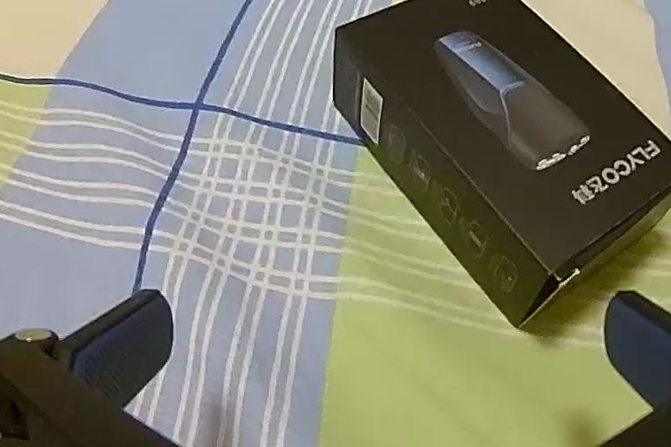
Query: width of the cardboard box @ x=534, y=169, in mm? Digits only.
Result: 87
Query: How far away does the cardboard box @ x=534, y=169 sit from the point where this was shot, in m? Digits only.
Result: 0.217
